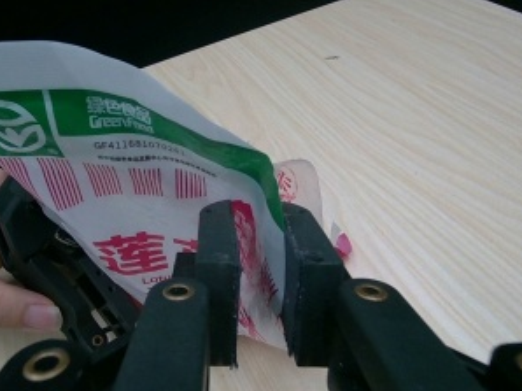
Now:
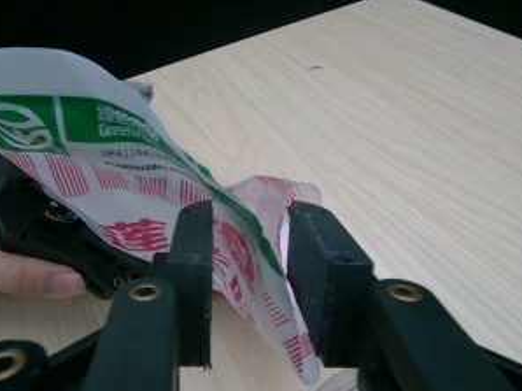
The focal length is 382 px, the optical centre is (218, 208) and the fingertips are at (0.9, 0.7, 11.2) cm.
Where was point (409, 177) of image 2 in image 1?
[432, 175]
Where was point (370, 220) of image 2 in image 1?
[390, 220]
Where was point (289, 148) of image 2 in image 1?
[305, 143]
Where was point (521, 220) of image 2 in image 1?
out of view
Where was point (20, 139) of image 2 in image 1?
[12, 140]
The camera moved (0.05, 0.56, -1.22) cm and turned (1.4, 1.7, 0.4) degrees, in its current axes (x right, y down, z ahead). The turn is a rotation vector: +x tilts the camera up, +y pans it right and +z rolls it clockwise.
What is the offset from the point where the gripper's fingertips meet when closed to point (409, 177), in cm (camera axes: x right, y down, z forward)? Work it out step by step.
Same point in image 1: (432, 175)
Lens distortion: small
Corrected for the turn = (432, 175) rotated by (-1.4, -1.7, -0.4) degrees = (417, 183)
Parallax in x = 417 - 409 = 8 px, too small to triangulate
Depth by eye: about 30.5 cm
Right of the camera = (x - centre x) * depth / focal length = (409 - 218) * 30.5 / 382 = 15.2 cm
Down from the camera = (y - centre y) * depth / focal length = (177 - 208) * 30.5 / 382 = -2.5 cm
From the fingertips = (right, down, depth) - fingertips = (15.2, -2.5, 30.5) - (0.9, 0.7, 11.2) = (14.3, -3.2, 19.3) cm
Is that point where the fingertips would close? no
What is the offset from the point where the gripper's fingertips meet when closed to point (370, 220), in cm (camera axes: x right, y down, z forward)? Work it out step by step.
Same point in image 1: (390, 220)
Lens distortion: small
Corrected for the turn = (390, 220) rotated by (-1.4, -1.7, -0.4) degrees = (377, 228)
Parallax in y = 228 - 220 = 8 px, too small to triangulate
Depth by eye: about 28.3 cm
Right of the camera = (x - centre x) * depth / focal length = (370 - 218) * 28.3 / 382 = 11.3 cm
Down from the camera = (y - centre y) * depth / focal length = (220 - 208) * 28.3 / 382 = 0.9 cm
From the fingertips = (right, down, depth) - fingertips = (11.3, 0.9, 28.3) - (0.9, 0.7, 11.2) = (10.4, 0.2, 17.1) cm
Is that point where the fingertips would close? no
